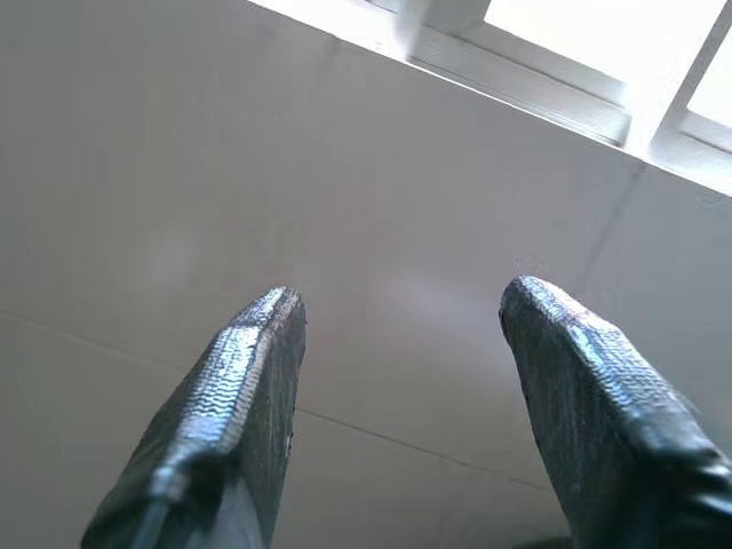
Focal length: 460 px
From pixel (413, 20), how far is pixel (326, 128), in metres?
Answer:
0.101
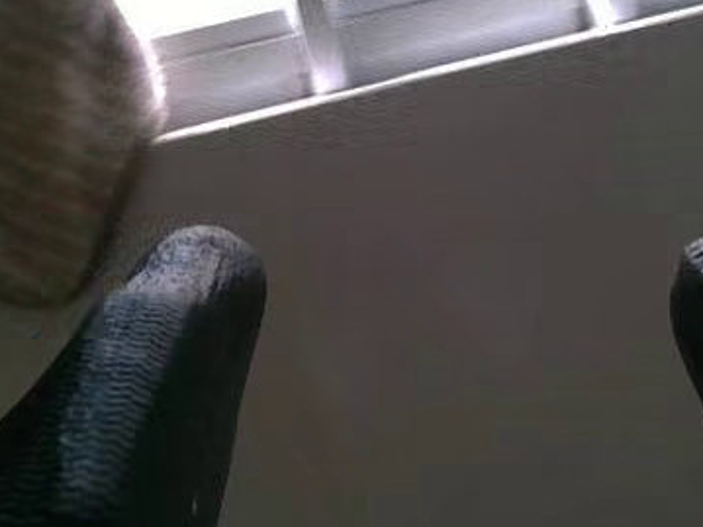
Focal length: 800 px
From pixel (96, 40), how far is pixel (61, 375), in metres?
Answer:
0.349
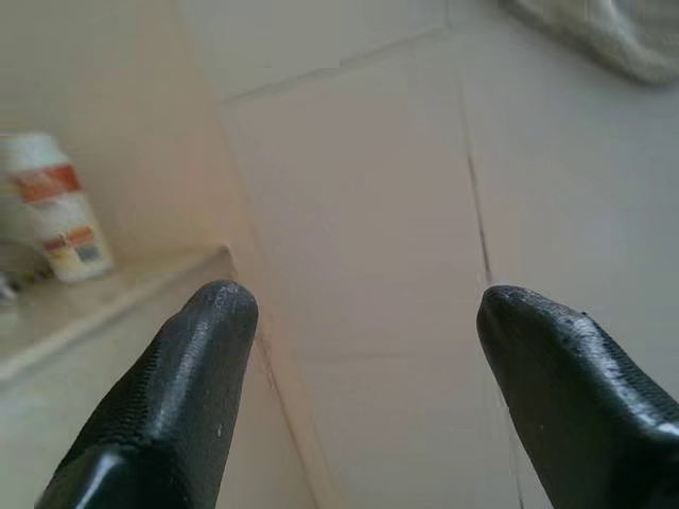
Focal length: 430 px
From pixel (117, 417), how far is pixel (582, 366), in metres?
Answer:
0.067
